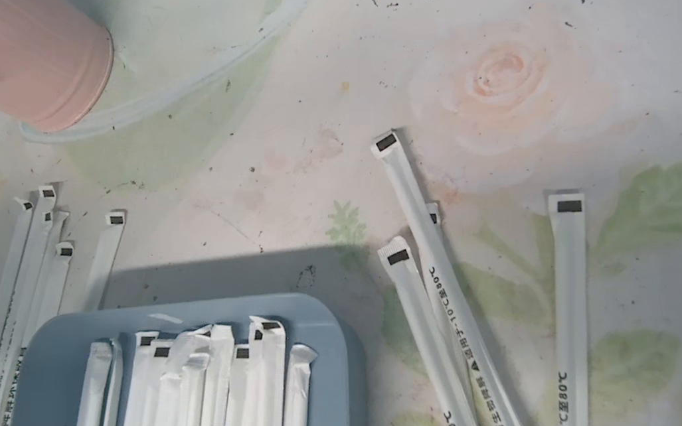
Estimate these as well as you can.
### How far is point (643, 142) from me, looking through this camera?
203 mm.

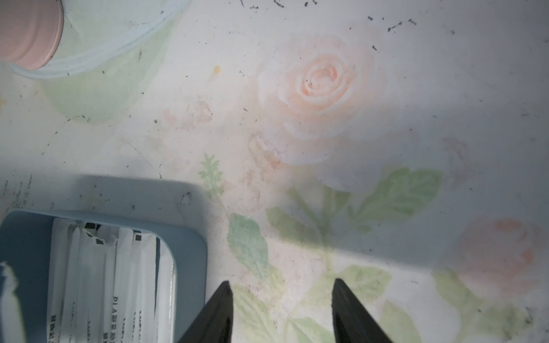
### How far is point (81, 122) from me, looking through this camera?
204 mm.

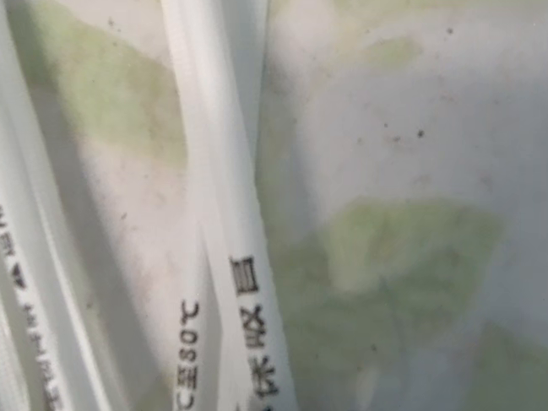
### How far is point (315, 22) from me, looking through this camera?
98 mm.

